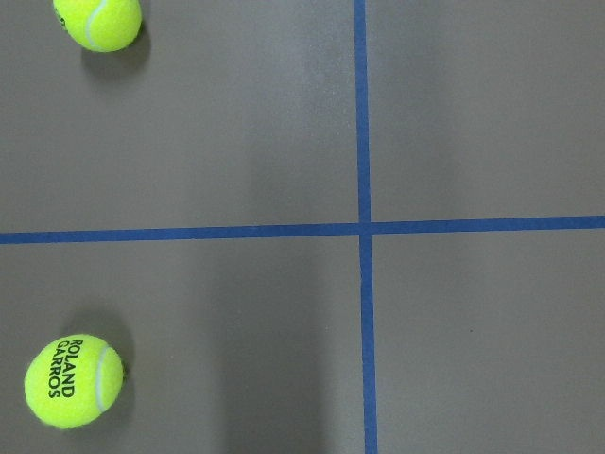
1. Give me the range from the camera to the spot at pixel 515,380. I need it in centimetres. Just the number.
34.4
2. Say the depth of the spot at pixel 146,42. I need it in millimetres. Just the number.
402
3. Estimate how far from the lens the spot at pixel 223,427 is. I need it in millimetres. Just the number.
364
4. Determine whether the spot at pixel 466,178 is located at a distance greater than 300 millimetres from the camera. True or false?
True
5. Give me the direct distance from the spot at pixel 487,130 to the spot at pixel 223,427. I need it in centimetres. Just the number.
33.2
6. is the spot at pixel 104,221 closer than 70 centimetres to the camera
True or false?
True
